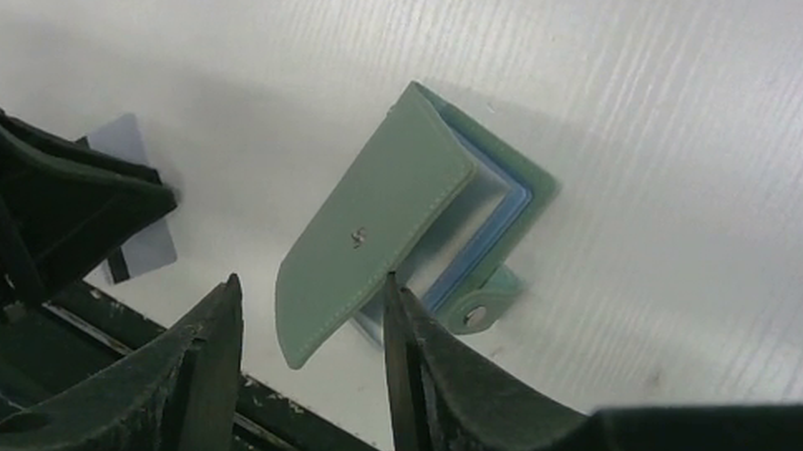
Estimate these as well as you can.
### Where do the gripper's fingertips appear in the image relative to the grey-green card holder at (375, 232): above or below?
below

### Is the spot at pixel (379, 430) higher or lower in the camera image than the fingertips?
lower

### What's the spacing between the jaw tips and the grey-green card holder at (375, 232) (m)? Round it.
0.10 m

